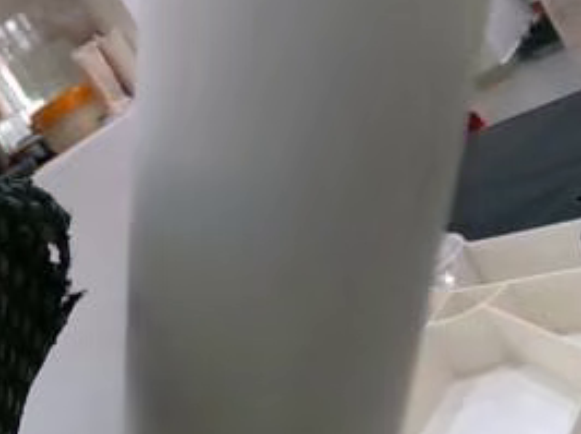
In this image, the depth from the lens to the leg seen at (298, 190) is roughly 7.9 cm.
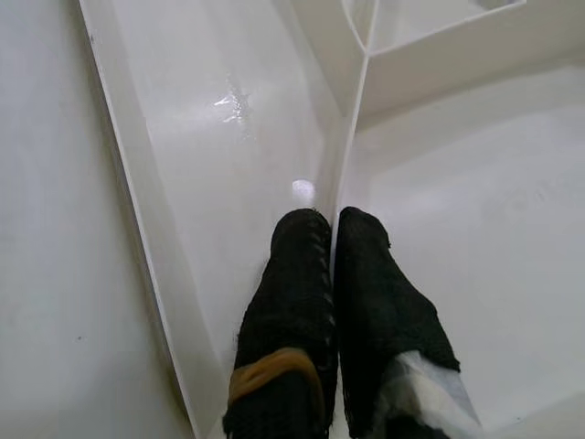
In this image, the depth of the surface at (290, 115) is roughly 12.8 cm.
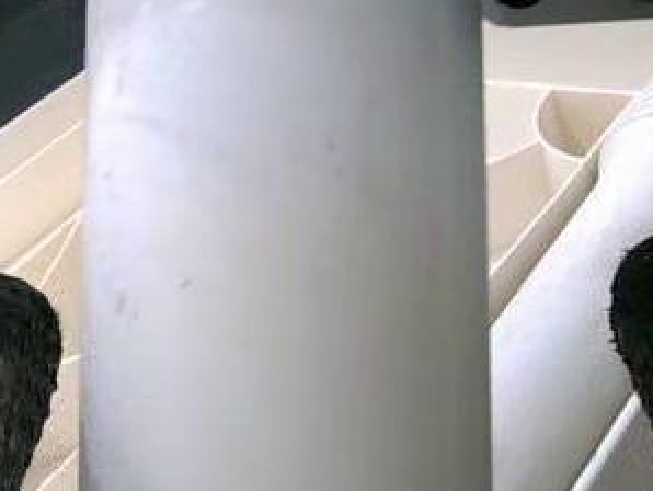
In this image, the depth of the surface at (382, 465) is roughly 7.4 cm.
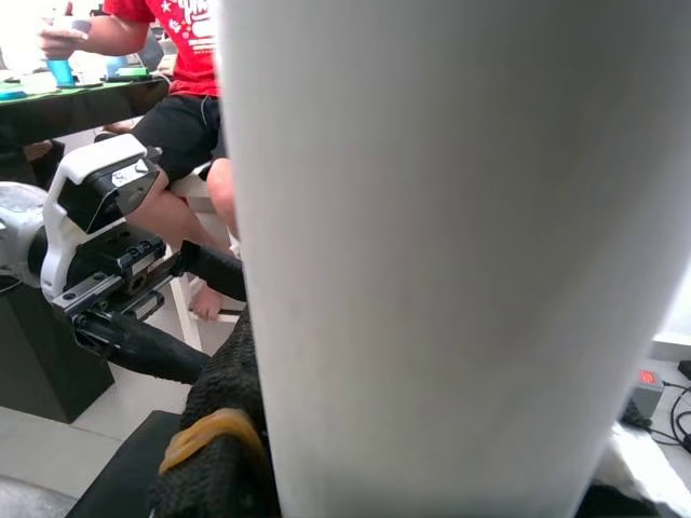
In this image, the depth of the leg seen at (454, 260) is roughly 5.8 cm.
